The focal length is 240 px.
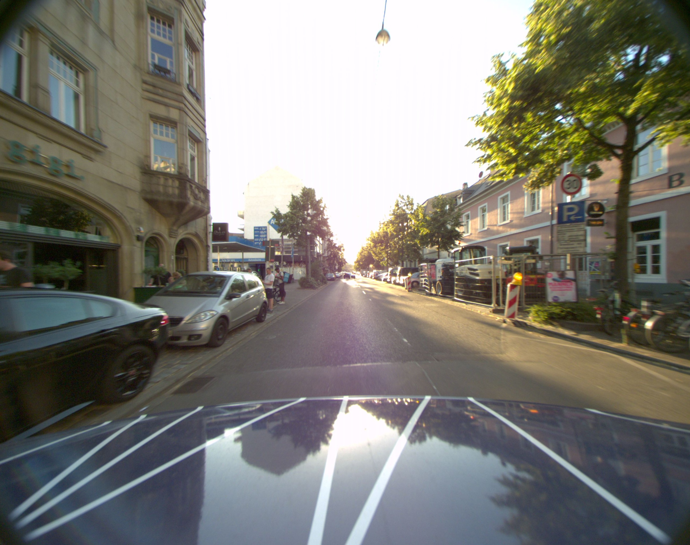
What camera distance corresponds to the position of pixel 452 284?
1357cm

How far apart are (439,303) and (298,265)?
34.1 metres

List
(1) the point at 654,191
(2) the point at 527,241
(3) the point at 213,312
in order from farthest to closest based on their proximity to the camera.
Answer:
1. (2) the point at 527,241
2. (1) the point at 654,191
3. (3) the point at 213,312

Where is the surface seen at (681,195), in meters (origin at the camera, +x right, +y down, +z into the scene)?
(12.26, -2.91, 8.87)

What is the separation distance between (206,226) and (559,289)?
580 inches

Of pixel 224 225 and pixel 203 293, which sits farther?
pixel 224 225

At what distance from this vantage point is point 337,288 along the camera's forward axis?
2398 centimetres

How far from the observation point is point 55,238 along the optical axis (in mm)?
6275

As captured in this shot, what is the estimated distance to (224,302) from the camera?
5453 mm

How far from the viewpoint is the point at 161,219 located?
947cm

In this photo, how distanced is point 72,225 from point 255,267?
126 ft

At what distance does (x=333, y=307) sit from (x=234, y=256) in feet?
121

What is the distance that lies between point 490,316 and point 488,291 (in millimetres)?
3875

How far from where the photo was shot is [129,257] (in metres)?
8.08

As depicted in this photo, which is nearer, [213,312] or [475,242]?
[213,312]

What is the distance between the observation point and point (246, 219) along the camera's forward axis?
166 ft

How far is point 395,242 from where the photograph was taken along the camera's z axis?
36.6m

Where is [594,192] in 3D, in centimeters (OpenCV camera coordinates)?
(1236, -412, 1206)

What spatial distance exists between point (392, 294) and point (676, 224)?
12.3 m

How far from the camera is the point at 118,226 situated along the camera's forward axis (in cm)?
771

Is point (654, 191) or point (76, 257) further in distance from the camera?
point (654, 191)

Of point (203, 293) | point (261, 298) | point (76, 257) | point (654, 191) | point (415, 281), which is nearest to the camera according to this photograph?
point (203, 293)

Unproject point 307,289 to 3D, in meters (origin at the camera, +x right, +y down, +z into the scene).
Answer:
(-3.51, 1.31, 21.72)
